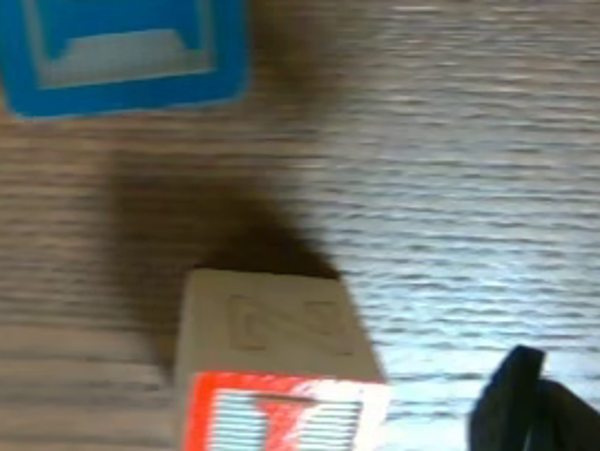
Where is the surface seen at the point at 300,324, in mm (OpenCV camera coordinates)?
(-1, 16, 124)

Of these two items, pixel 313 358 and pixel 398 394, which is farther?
pixel 398 394

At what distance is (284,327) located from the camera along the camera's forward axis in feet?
0.402

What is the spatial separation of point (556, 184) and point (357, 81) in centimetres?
4.3

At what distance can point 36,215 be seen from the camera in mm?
124

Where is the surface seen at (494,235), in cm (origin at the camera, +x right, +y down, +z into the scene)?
(3.5, 0.1, 14.2)

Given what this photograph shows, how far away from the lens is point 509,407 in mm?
97

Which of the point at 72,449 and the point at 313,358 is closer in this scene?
the point at 313,358

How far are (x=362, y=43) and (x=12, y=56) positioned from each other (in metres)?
0.060

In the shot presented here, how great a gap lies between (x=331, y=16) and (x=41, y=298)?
7.3 cm

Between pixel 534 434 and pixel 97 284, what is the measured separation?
7.7 cm

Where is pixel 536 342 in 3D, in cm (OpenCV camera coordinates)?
(4.6, 2.3, 15.4)

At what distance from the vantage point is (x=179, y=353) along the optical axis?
5.38 inches

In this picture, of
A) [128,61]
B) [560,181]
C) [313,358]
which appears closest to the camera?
[128,61]

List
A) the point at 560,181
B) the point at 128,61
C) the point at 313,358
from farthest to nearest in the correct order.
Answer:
the point at 560,181, the point at 313,358, the point at 128,61

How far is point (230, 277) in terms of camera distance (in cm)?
13.3

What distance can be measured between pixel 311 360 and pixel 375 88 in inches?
1.83

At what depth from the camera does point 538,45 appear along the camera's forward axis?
0.126 meters

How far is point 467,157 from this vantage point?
0.133 metres

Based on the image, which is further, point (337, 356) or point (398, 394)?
point (398, 394)

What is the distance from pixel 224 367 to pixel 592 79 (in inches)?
3.13

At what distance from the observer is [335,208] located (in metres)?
0.134

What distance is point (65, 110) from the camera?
0.087 meters
